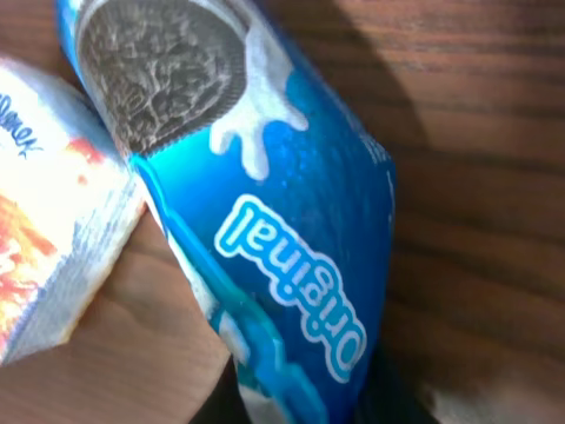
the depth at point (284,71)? 0.069 m
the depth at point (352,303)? 0.065 m
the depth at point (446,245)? 0.090 m
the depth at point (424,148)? 0.092 m
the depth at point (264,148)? 0.063 m
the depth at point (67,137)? 0.098 m
